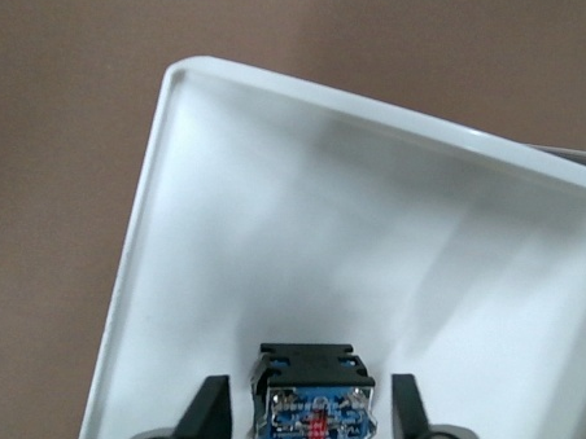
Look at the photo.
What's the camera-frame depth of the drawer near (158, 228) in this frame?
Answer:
17.7 centimeters
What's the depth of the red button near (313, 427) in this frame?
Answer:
16.3 centimeters
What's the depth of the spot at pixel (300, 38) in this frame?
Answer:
30.0 centimeters
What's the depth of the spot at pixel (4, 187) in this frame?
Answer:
29.9 centimeters
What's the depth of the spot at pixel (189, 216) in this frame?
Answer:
17.7 centimeters
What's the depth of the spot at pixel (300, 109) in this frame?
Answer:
16.6 centimeters
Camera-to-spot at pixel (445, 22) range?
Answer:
30.9 centimeters
